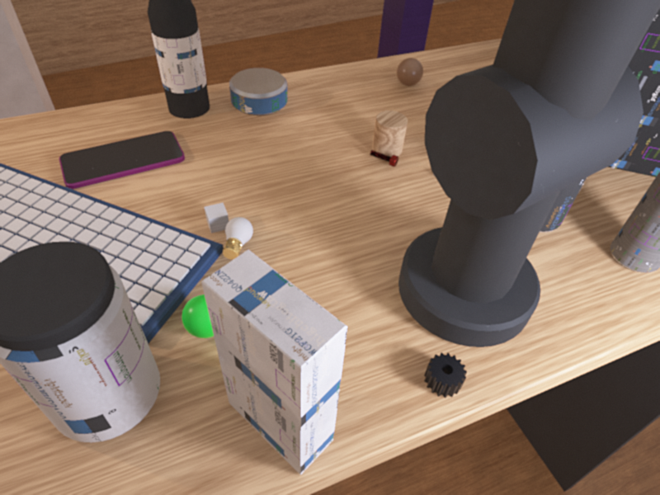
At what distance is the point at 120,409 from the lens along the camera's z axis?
0.366 m

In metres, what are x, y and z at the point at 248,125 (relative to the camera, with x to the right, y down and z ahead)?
(-0.116, -0.174, 0.699)

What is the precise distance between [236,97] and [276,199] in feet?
0.670

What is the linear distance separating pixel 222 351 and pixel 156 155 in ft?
1.222

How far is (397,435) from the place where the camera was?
15.83 inches

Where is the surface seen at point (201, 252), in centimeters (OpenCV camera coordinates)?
(-13.3, 0.6, 50.6)

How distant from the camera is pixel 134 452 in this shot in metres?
0.383

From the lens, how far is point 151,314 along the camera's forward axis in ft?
1.489

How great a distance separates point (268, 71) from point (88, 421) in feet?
1.819

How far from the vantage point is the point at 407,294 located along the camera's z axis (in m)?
0.476

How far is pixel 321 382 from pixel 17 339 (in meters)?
0.177

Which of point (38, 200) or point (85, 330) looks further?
point (38, 200)

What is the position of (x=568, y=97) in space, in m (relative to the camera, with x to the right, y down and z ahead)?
(0.146, -0.092, 0.301)

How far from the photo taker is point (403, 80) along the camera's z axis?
77.9 cm

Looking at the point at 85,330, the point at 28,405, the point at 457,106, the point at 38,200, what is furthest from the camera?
the point at 38,200

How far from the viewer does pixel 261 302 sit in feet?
0.938

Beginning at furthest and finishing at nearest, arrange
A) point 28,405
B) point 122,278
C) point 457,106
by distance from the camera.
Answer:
point 122,278 > point 28,405 > point 457,106

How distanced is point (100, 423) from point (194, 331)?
0.339 ft

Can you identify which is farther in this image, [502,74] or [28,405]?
[28,405]

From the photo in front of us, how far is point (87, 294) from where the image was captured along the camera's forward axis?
0.304m

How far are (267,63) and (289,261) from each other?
234.2 centimetres

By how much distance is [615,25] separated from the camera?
0.878ft

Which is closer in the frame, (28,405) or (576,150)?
(576,150)
